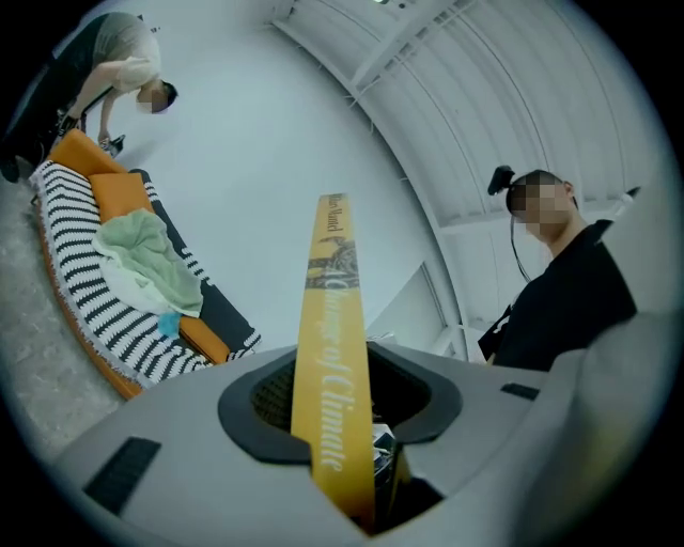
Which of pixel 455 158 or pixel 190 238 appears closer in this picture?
pixel 190 238

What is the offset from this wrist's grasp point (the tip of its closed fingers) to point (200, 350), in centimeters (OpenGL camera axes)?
(-73.3, -36.7, -52.1)

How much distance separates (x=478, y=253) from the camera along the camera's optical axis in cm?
155.2

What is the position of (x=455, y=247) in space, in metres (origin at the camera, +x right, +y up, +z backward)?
(1.420, 0.282, -1.730)

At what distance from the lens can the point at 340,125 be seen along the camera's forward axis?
1.24m

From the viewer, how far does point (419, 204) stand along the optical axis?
5.619 feet

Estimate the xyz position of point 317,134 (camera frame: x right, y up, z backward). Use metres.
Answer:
(-0.194, 1.193, -1.161)

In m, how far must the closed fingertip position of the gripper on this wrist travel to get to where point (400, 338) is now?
2.21

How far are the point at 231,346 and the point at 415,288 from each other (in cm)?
205.2

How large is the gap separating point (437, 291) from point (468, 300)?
0.56m

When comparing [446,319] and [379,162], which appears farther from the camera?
[446,319]

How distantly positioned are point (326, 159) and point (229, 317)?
1405 mm

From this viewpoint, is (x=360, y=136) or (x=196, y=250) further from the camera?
(x=360, y=136)

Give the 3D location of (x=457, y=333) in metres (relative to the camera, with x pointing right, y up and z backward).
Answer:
(2.181, -1.183, -2.495)

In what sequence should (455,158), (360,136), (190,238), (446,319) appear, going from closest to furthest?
(190,238) → (455,158) → (360,136) → (446,319)

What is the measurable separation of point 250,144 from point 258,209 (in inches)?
21.49

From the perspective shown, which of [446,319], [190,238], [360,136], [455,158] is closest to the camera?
[190,238]

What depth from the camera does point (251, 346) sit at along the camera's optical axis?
93.5cm

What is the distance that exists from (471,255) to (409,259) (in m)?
0.84

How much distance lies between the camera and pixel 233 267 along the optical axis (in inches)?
37.96

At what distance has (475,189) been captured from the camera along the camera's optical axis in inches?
46.43

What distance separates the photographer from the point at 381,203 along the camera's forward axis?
57.74 inches

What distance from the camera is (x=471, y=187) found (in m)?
1.19

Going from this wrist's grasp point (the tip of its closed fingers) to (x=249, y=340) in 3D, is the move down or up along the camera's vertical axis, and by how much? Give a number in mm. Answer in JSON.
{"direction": "down", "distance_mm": 410}

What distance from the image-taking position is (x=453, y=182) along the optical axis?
1.30 metres

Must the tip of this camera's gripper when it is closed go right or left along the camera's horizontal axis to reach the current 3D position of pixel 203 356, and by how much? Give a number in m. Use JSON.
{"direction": "left", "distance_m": 0.729}

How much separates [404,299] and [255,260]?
1720 mm
